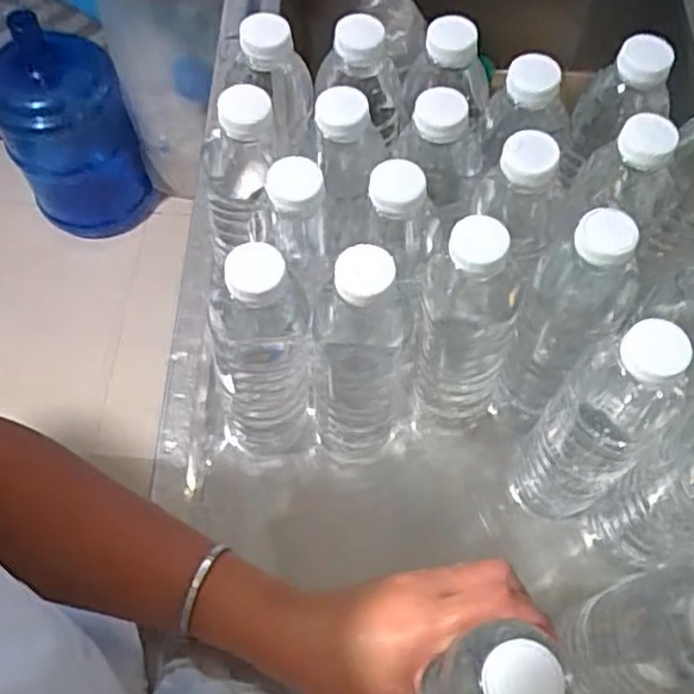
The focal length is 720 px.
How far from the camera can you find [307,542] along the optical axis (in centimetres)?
51.3

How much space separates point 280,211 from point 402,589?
8.44 inches

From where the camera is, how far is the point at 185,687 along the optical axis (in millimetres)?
445

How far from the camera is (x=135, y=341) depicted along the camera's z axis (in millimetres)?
1964

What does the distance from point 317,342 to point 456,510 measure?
0.16 m

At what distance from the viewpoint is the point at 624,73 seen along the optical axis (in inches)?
17.76

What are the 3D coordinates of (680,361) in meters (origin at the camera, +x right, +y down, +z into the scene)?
(0.159, 0.007, 0.341)

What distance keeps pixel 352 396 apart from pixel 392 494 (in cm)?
7.8

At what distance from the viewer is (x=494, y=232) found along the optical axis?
0.38 m

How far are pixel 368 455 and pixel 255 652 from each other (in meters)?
0.19

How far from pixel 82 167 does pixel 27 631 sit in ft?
4.78

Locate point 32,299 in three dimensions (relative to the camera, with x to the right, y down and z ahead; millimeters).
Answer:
(-801, -121, 1864)

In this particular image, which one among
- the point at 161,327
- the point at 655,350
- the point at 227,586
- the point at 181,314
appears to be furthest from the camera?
the point at 161,327

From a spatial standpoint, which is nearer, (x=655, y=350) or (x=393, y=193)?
(x=655, y=350)

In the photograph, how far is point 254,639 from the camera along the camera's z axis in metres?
0.38

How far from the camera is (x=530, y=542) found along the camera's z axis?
50.2cm

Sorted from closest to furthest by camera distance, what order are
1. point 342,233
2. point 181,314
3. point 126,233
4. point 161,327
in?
point 342,233, point 181,314, point 126,233, point 161,327

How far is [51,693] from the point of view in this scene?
279 millimetres

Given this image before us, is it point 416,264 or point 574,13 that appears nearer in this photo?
point 416,264

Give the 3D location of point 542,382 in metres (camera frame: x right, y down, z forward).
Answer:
(0.134, 0.024, 0.492)

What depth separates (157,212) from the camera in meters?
1.72

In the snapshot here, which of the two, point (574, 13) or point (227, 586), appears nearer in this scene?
point (227, 586)

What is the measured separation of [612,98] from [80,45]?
131.1cm
